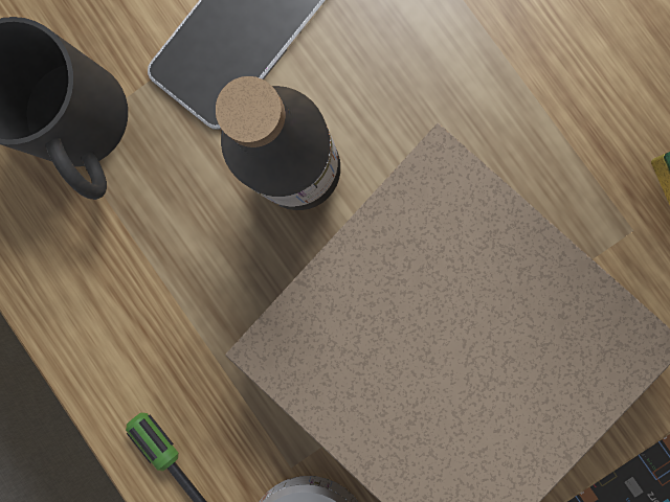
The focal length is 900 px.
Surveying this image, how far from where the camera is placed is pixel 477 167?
544 mm

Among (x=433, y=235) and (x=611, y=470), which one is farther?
(x=611, y=470)

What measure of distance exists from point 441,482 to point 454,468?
0.01m

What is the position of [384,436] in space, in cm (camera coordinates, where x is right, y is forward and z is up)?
(3.0, 54.3, -11.1)

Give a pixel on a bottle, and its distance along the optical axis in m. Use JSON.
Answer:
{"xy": [277, 143], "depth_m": 0.439}

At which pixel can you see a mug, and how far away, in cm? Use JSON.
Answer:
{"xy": [29, 91], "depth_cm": 64.3}

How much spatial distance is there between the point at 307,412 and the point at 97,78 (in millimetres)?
254

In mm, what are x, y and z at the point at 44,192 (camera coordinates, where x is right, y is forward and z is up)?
(-211, 649, 42)

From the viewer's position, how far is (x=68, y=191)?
2.126 ft

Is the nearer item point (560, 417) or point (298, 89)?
point (560, 417)

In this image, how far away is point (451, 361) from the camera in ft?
1.78

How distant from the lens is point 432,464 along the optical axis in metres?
0.54

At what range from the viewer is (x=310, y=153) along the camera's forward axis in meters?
0.48

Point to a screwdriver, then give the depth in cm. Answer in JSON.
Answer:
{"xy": [159, 451], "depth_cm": 62.0}

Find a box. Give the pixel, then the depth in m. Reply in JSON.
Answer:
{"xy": [454, 340], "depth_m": 0.542}

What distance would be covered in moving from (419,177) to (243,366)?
157mm

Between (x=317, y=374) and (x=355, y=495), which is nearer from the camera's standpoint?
(x=317, y=374)

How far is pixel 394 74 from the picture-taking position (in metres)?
0.64

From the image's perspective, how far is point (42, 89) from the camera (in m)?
0.65

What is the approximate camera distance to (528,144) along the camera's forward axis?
0.63 meters

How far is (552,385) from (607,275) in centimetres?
7.3
